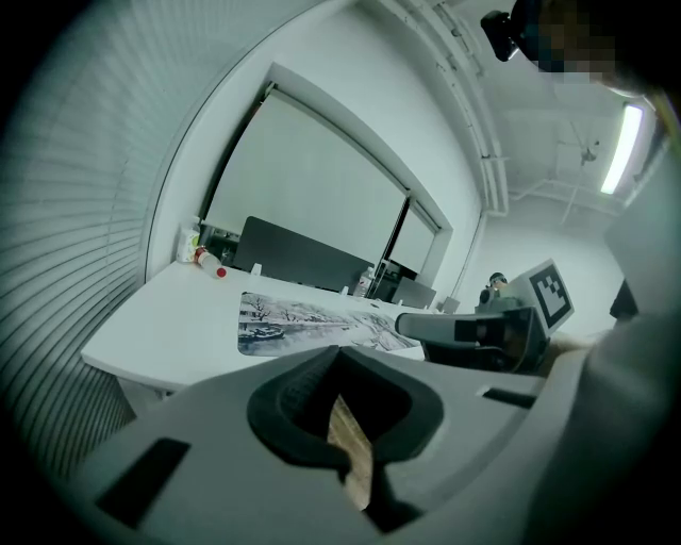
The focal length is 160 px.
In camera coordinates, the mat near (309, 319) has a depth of fifty-three centimetres.
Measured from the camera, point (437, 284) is one hundred eighty-six centimetres away.
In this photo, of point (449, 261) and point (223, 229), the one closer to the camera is point (223, 229).
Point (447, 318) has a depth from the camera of thirteen centimetres.
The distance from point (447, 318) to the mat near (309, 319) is forty-seven centimetres.
